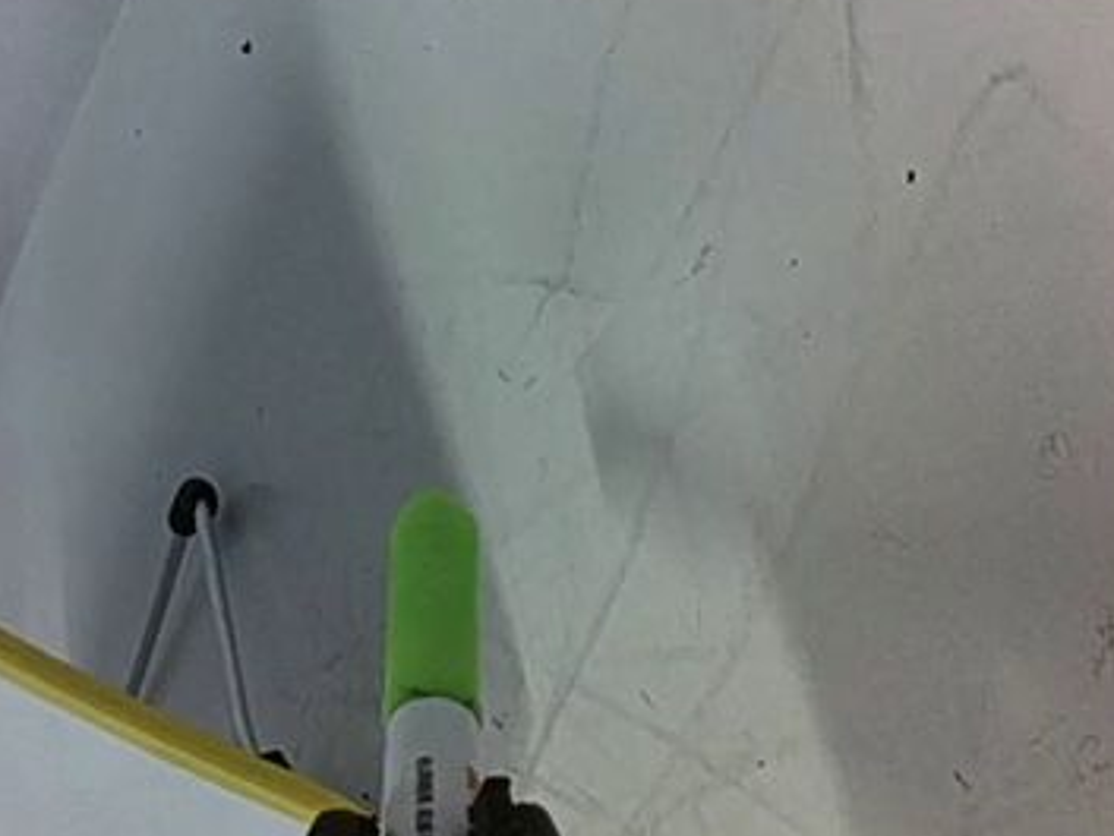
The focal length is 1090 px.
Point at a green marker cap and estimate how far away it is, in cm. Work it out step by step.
Location: (437, 572)
Opposite edges: (389, 604), (481, 604)
Apparent span = 481 - 389 = 92 px
Real span ~ 1.1 cm
Distance from the camera = focal length * real span / apparent span = 1090 * 1.1 / 92 = 13.0 cm
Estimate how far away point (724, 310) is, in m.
0.156
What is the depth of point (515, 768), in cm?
18.4
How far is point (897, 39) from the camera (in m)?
0.132
